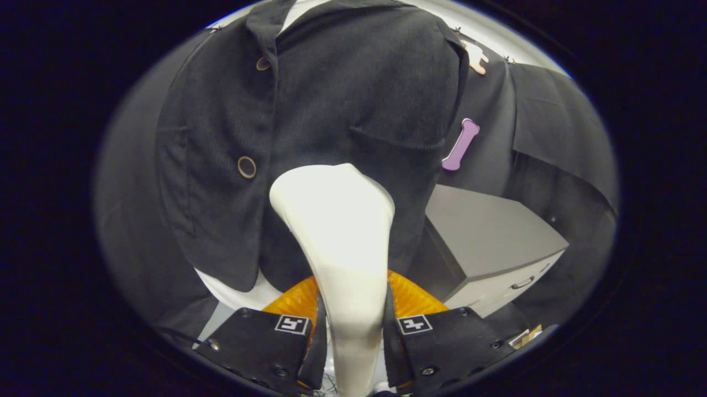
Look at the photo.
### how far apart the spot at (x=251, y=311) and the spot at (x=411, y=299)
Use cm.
Around 9.1 centimeters.

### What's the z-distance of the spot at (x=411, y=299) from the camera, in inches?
Around 3.7 inches.

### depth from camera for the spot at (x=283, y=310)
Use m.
Around 0.078 meters.

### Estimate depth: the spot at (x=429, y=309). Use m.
Around 0.079 meters.

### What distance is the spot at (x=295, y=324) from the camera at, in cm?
Around 6.1 centimeters.

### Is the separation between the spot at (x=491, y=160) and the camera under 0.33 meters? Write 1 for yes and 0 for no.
0

